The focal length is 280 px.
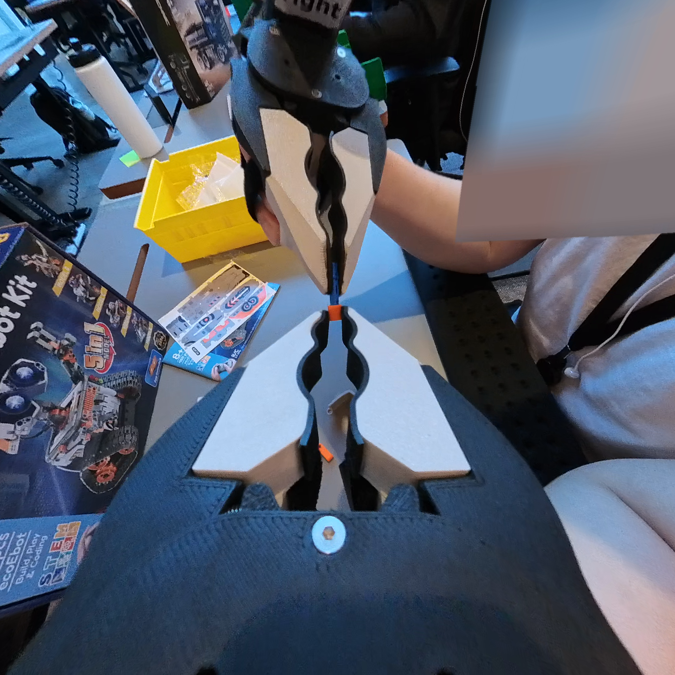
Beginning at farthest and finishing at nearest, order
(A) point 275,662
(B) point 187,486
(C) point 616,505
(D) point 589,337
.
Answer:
(D) point 589,337 → (C) point 616,505 → (B) point 187,486 → (A) point 275,662

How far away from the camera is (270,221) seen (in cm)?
18.1

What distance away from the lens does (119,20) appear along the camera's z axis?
3247 mm

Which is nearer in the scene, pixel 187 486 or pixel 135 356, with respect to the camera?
pixel 187 486

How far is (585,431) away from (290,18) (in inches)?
16.54

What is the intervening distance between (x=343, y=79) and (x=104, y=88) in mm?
804

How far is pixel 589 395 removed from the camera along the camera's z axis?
0.924 ft

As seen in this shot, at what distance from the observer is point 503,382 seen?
32.7 cm

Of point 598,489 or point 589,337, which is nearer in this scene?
point 598,489

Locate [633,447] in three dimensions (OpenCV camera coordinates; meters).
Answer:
(0.254, 0.094, 0.242)

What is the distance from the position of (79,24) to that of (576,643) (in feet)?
16.616

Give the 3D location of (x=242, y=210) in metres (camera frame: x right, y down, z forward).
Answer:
(-0.160, -0.213, 0.474)

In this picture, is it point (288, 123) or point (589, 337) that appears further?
point (589, 337)

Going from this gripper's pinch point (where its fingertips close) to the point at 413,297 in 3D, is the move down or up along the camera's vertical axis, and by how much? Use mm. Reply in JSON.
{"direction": "up", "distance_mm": 45}

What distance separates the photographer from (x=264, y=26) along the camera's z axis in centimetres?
16.1

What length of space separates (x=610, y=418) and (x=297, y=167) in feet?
1.106

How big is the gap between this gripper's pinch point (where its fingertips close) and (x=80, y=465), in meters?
0.337

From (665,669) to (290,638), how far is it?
0.762 feet

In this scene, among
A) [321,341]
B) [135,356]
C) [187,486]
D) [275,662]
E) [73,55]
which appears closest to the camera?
[275,662]

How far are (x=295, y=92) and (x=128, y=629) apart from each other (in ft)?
0.693

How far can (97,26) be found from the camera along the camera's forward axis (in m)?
3.009

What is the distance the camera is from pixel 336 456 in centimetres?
34.0

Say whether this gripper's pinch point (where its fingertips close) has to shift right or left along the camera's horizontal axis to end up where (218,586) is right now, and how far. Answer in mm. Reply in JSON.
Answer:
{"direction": "left", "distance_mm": 18}

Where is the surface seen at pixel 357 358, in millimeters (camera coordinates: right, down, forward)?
(7, 8, 100)

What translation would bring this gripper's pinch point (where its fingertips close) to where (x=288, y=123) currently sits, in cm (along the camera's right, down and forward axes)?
(-2.6, -10.2, 0.2)

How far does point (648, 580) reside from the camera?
0.534 feet

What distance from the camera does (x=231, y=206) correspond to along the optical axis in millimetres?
464
